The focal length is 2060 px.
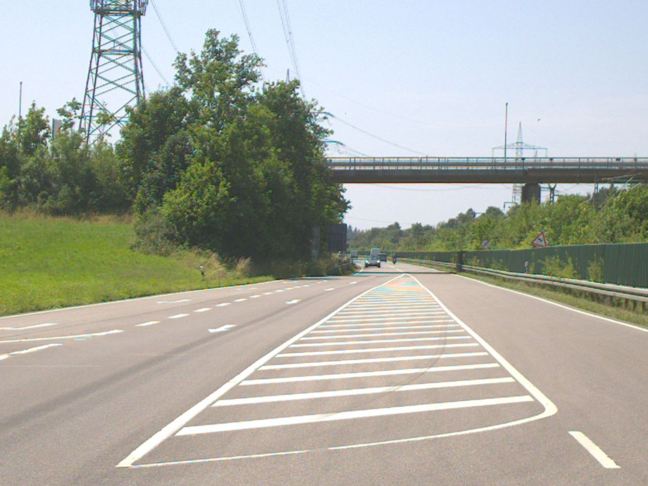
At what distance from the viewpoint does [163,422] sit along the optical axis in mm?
18576

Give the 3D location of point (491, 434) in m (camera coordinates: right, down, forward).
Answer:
(1.43, 1.62, 17.53)

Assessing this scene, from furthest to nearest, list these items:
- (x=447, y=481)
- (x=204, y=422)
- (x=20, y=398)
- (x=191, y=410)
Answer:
(x=20, y=398) > (x=191, y=410) > (x=204, y=422) > (x=447, y=481)

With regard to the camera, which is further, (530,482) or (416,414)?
(416,414)

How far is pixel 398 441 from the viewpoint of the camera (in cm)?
1675

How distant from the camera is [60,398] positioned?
21.5 m

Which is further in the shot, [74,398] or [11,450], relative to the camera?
[74,398]

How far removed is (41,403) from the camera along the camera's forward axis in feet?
67.7

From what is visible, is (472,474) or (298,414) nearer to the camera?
(472,474)

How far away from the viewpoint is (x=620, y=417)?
19.5 meters

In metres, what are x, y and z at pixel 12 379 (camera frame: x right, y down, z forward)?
(-3.72, 1.62, 24.48)

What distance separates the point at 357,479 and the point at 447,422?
471cm

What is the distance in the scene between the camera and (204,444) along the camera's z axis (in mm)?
16541

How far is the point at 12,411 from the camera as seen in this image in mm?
19797

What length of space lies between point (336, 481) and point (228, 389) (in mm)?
9030

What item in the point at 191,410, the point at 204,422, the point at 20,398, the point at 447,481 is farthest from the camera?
the point at 20,398

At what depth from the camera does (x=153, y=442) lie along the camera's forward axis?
16631mm

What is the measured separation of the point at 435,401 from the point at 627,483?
759 cm

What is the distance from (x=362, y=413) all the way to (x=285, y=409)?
34.1 inches

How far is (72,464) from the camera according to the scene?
15024 millimetres

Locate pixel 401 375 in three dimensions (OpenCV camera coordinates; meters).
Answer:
(0.98, 1.66, 25.87)

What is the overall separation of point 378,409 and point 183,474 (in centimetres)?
610

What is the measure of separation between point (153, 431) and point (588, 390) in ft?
22.8
